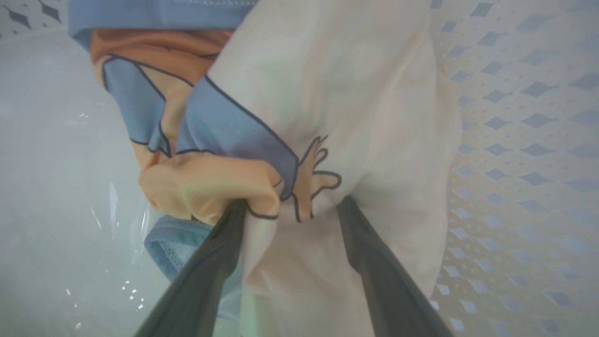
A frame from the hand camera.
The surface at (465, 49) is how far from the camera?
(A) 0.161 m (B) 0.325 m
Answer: A
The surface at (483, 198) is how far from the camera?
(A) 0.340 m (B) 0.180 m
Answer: B
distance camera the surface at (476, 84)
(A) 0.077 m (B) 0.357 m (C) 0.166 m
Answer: C
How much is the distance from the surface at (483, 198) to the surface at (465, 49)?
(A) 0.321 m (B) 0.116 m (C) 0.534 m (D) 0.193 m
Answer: B
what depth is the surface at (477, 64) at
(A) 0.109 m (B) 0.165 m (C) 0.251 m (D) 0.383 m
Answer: B
